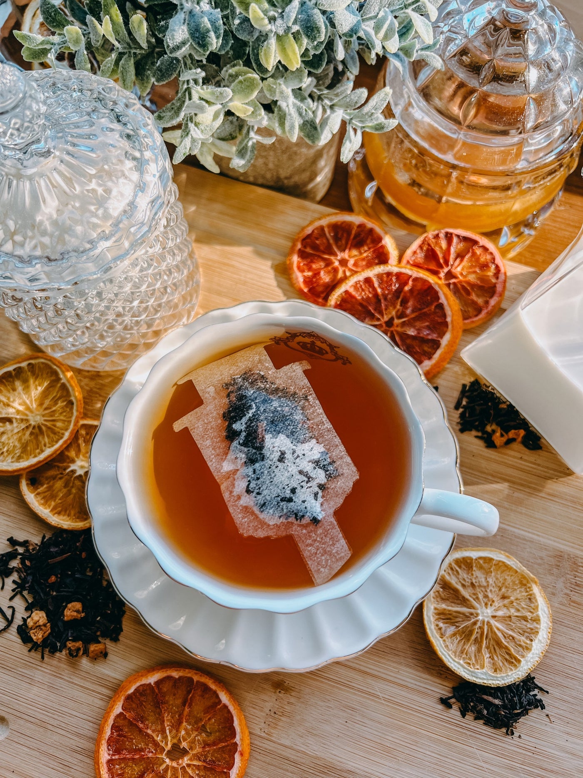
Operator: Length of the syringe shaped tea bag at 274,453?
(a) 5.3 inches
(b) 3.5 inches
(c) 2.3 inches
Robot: b
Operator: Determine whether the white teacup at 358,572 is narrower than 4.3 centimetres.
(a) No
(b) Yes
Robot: a
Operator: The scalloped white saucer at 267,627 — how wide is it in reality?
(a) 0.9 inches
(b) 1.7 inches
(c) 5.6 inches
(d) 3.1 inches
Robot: c
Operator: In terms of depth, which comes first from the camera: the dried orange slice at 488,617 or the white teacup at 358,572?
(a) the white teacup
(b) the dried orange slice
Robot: a
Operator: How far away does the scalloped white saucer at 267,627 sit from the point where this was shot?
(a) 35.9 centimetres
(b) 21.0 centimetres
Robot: a
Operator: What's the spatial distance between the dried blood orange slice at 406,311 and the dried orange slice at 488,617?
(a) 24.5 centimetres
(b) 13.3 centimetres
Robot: b
